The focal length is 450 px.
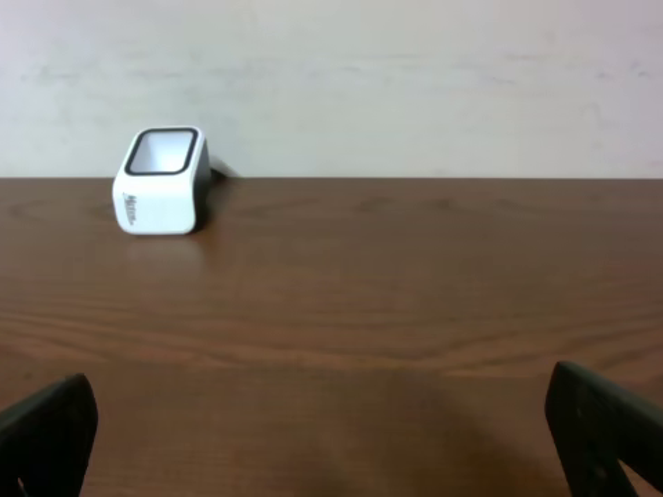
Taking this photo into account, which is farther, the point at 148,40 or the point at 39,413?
the point at 148,40

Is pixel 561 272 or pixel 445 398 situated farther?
pixel 561 272

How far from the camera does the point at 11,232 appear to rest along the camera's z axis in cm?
49.5

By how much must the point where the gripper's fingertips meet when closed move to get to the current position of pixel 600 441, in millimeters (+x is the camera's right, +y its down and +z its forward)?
(53, 0, -13)

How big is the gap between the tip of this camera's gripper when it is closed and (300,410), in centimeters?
20.6

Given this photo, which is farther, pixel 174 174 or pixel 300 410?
pixel 174 174

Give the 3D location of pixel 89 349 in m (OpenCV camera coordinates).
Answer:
(-0.187, 0.078, 0.337)

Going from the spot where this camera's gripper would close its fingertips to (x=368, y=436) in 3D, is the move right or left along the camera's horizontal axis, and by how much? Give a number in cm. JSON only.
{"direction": "right", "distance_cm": 2.6}

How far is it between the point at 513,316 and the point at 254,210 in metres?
0.305

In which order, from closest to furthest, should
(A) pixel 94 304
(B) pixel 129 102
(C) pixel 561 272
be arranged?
(A) pixel 94 304 → (C) pixel 561 272 → (B) pixel 129 102

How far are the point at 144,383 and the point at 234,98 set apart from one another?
14.96 inches

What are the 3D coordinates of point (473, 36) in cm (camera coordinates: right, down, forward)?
(16.0, -24.0, 51.1)

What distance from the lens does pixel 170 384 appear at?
307mm

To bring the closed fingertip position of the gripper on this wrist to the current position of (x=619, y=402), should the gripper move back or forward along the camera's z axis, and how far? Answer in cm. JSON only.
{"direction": "back", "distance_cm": 1.7}

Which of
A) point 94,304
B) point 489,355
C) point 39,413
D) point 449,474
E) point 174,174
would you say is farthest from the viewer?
point 174,174

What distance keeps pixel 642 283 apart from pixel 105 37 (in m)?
0.629

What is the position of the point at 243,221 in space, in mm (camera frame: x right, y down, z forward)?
(-100, -31, 507)

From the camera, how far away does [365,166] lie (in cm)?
59.9

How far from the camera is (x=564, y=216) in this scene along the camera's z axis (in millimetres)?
503

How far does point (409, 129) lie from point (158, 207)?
31.9 centimetres

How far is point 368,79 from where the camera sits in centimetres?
54.1

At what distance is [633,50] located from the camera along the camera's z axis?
51.2 centimetres

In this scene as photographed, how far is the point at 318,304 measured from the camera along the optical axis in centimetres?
38.0

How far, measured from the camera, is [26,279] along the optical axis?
0.418m

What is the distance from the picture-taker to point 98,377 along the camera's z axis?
31.2 cm

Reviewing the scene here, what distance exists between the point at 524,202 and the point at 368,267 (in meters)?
0.229

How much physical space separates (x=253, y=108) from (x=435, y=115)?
22.8 cm
